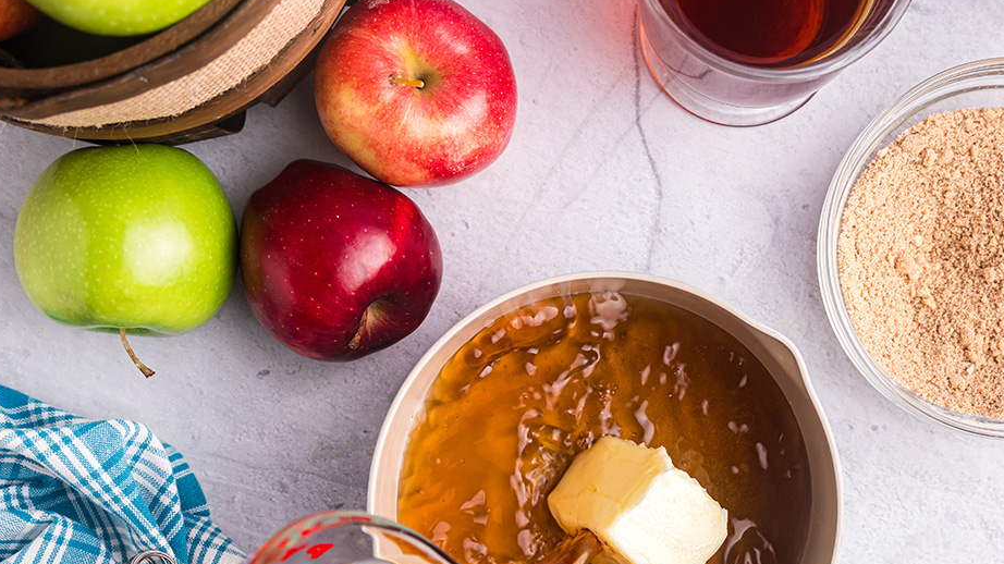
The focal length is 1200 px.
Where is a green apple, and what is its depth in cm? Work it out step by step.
Pixel: (127, 240)
Edges: (15, 232), (234, 247)
Apparent size = sqrt((234 - 15)^2 + (247 - 232)^2) = 220 px
Real size ≈ 7.4 cm
Depth = focal length * real size / apparent size = 1200 * 7.4 / 220 = 40.4 cm
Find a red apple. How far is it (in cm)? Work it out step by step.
Pixel: (416, 88)
Edges: (332, 31), (502, 148)
Apparent size = sqrt((502 - 332)^2 + (148 - 31)^2) = 206 px
Real size ≈ 7.1 cm
Depth = focal length * real size / apparent size = 1200 * 7.1 / 206 = 41.4 cm
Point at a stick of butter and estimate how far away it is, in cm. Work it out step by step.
Pixel: (639, 514)
Edges: (567, 466), (708, 559)
Apparent size = sqrt((708 - 567)^2 + (559 - 466)^2) = 169 px
Real size ≈ 5.6 cm
Depth = focal length * real size / apparent size = 1200 * 5.6 / 169 = 39.8 cm
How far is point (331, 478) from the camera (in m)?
0.449
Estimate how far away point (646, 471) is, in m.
0.395
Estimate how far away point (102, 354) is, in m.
0.448
